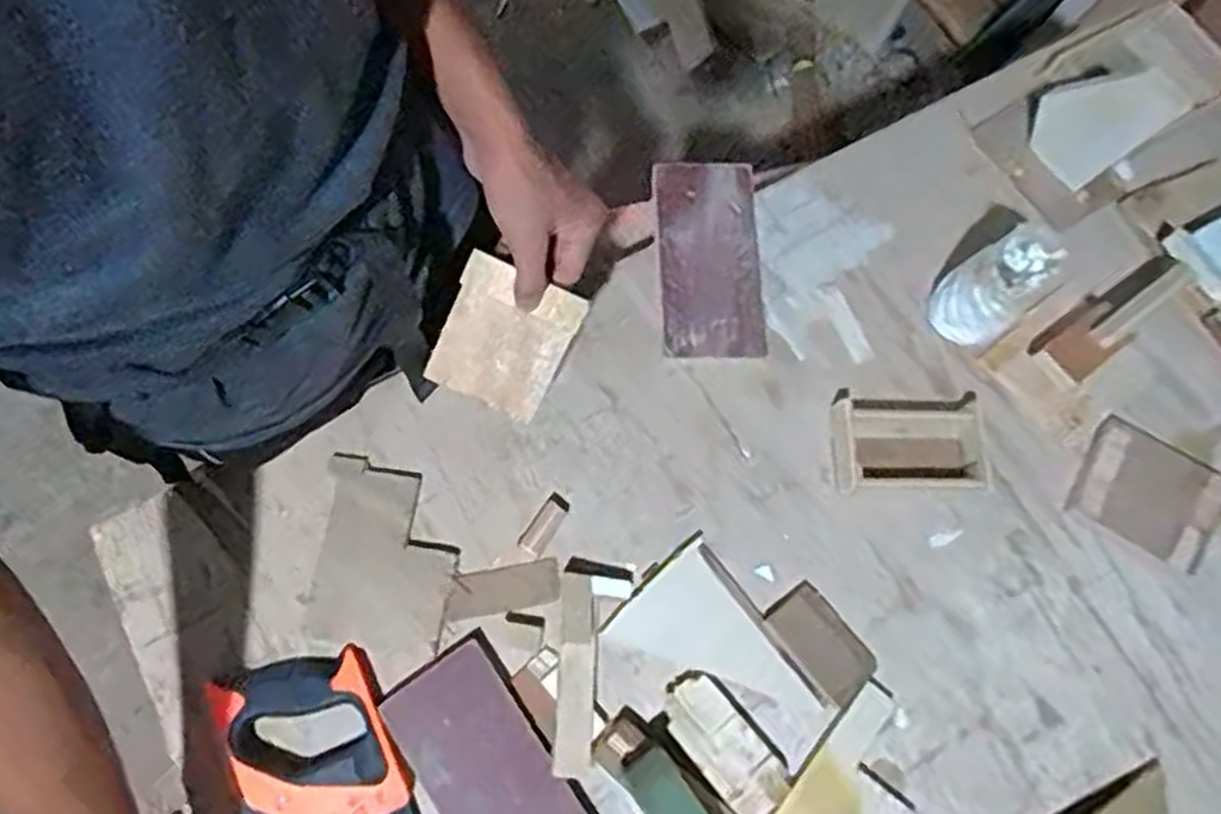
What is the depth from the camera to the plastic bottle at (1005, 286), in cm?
70.1
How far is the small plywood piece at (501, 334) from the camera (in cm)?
59.9
